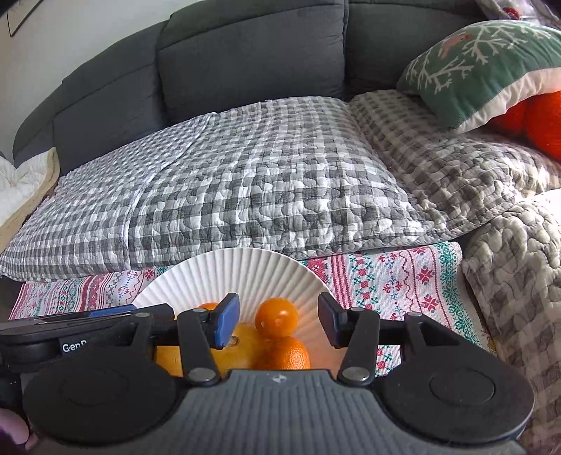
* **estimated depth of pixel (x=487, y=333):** 6.3 inches.
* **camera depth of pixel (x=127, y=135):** 28.3 inches.
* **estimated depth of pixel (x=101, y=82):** 26.1 inches.
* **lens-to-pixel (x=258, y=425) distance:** 1.6 inches.
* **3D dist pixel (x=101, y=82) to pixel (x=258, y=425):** 42.6 inches.
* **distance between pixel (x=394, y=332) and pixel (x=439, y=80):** 14.7 inches.
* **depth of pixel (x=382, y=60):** 20.5 inches.
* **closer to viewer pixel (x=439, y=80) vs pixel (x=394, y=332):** Pixel (x=394, y=332).
